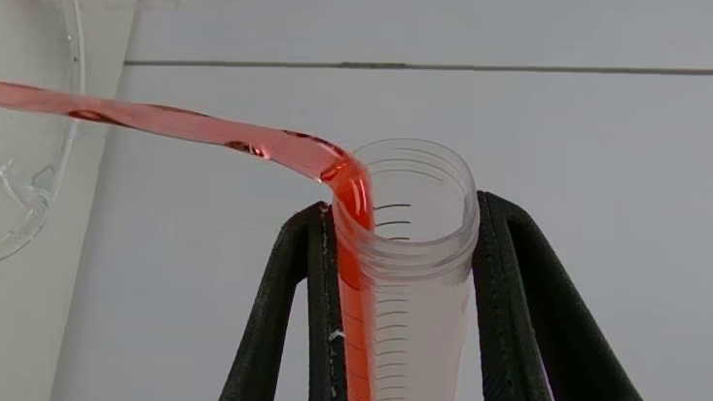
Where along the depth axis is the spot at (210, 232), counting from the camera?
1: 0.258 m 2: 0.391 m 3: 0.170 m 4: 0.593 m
2
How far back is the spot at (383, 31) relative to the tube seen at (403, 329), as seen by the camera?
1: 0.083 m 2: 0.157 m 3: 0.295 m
3
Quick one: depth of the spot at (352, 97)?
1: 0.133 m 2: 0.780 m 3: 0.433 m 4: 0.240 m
3
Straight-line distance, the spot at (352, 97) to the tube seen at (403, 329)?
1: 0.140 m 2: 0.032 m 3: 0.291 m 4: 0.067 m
3
